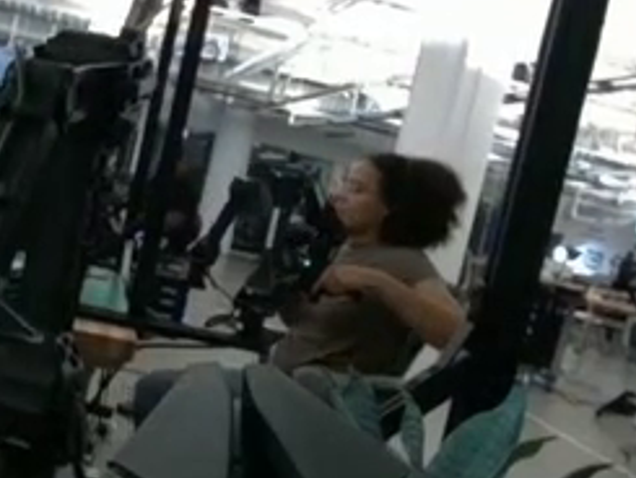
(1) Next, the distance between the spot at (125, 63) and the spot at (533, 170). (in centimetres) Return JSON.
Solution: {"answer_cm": 33.7}
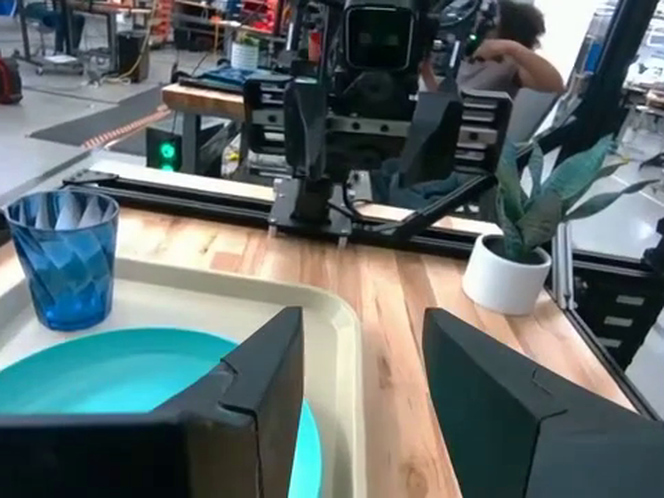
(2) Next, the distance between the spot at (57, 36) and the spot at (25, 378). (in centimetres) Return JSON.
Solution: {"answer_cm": 570.8}
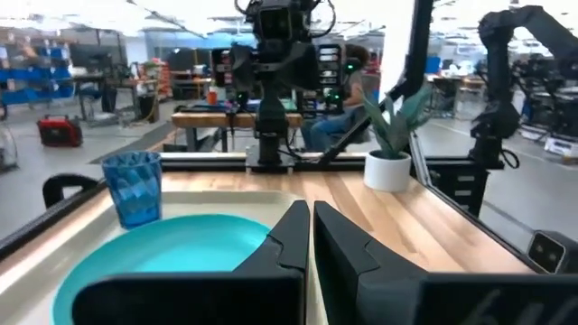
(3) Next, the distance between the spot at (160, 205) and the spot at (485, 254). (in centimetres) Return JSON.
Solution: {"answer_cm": 52.4}
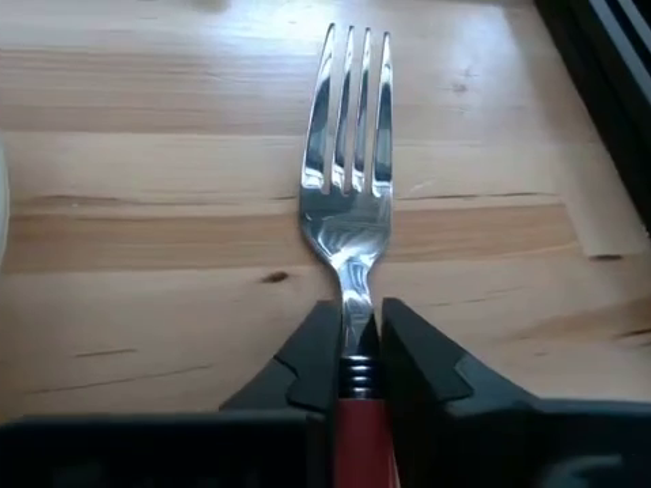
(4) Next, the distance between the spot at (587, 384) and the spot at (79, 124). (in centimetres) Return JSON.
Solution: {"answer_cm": 14.0}
